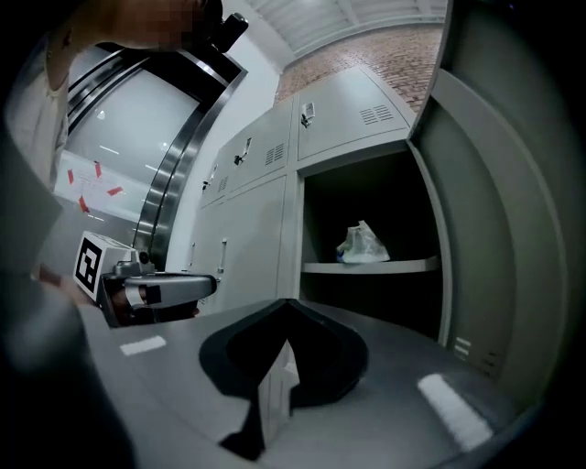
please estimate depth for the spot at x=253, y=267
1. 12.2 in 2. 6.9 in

1

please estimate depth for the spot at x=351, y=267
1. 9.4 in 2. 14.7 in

1

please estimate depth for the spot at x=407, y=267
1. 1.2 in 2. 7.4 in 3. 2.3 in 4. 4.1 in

2

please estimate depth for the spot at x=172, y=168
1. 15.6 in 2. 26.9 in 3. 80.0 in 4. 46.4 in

2

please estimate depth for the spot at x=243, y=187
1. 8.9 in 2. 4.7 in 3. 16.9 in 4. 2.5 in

3

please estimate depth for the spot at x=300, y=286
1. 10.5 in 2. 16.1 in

1

